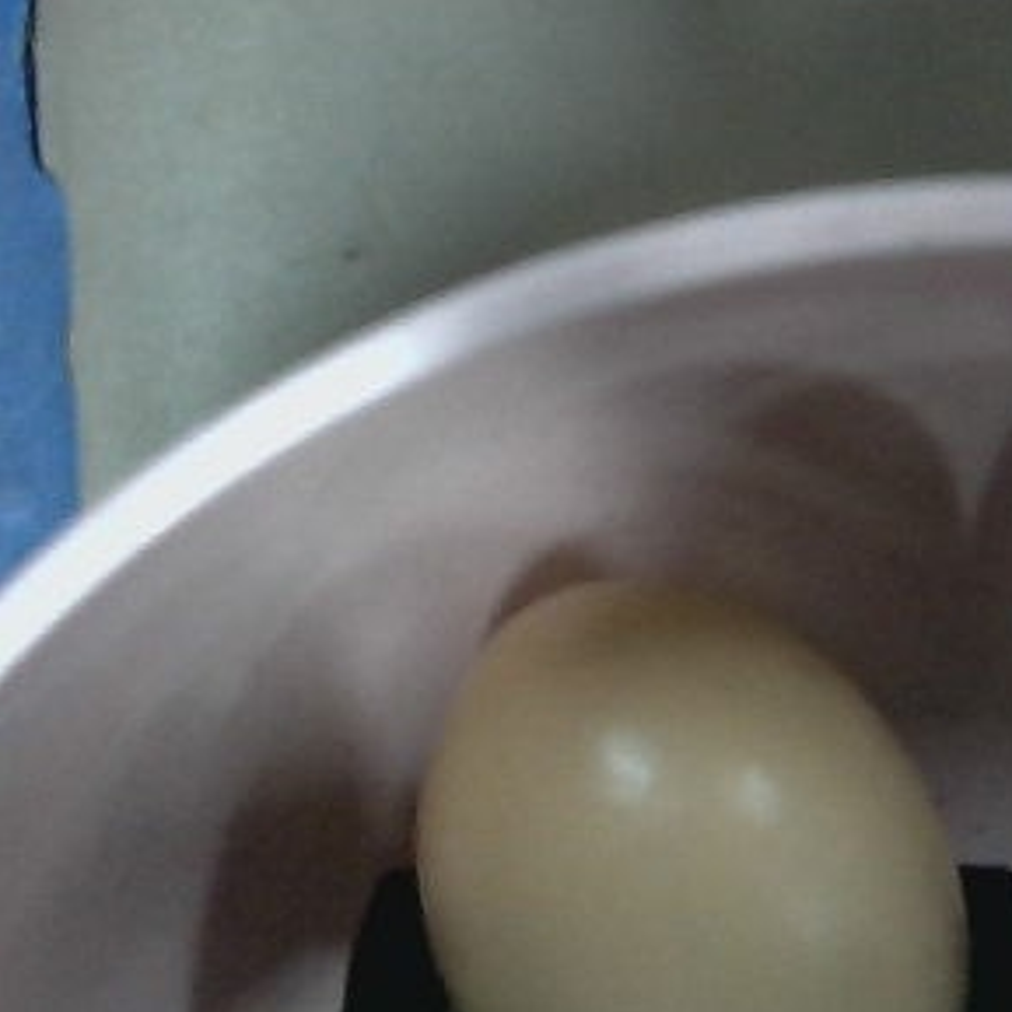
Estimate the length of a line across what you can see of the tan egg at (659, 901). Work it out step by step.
True size ≈ 4.2 cm
Edge pixels: (425, 901), (961, 901)
Size in pixels = 961 - 425 = 536 px
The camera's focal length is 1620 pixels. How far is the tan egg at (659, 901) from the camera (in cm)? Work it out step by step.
Distance from the camera = focal length * true size / size in pixels = 1620 * 4.2 / 536 = 12.7 cm
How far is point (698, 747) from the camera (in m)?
0.124
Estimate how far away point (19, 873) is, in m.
0.123
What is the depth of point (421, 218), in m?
0.151
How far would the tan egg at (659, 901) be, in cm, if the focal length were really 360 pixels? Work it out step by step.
Distance from the camera = focal length * true size / size in pixels = 360 * 4.2 / 536 = 2.8 cm
